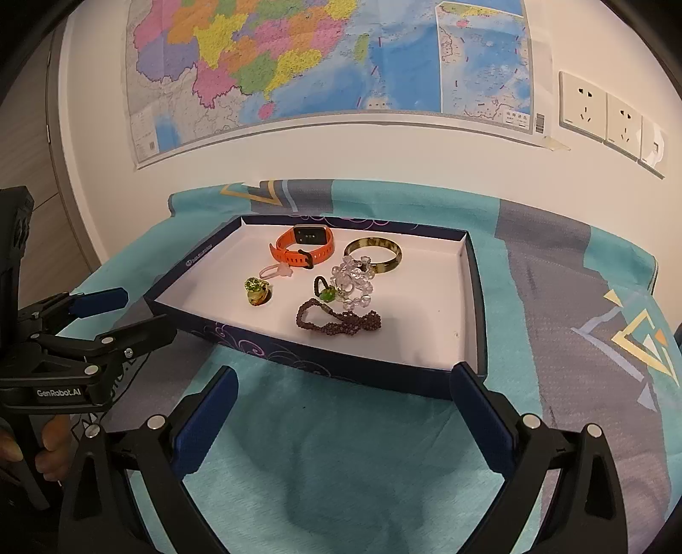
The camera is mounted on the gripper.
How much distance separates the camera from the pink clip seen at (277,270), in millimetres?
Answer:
Looks like 264 millimetres.
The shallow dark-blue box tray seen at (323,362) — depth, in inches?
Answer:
Roughly 6.3 inches from the viewpoint.
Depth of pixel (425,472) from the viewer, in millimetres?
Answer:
114 millimetres or so.
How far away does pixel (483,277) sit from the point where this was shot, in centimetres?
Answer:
About 24.0 centimetres from the camera.
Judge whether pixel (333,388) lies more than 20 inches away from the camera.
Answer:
Nope
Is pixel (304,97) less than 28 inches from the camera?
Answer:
Yep
